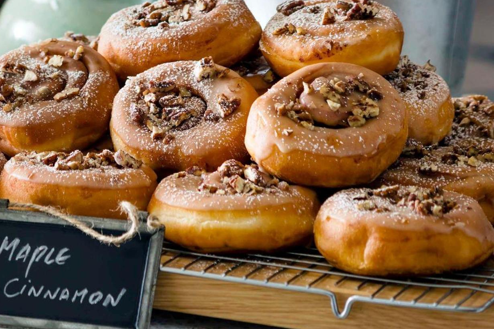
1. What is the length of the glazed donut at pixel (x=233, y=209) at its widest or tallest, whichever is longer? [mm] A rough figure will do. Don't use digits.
Eighty-eight millimetres.
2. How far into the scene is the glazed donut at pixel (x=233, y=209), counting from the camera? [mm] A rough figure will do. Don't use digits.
Seven hundred fifty-eight millimetres.
